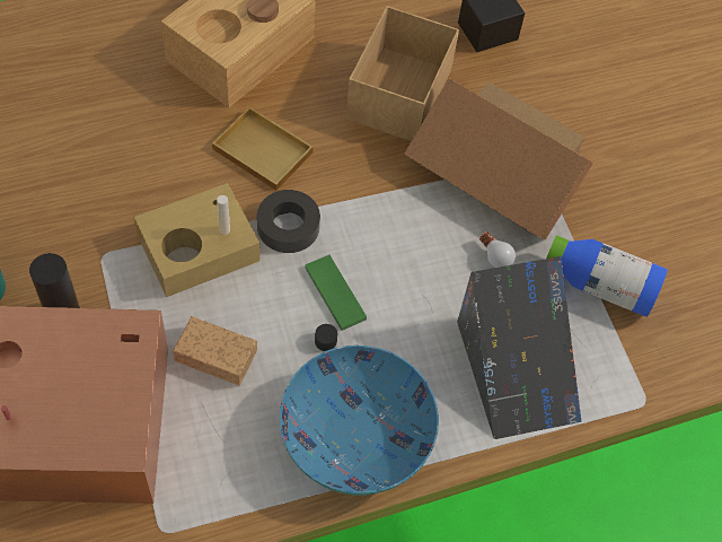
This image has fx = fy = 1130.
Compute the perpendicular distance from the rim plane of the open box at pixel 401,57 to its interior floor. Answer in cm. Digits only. 6
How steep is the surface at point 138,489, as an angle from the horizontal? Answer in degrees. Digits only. 90
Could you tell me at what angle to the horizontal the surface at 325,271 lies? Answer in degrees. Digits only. 0
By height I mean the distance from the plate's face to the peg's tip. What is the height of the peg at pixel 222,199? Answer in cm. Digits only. 5
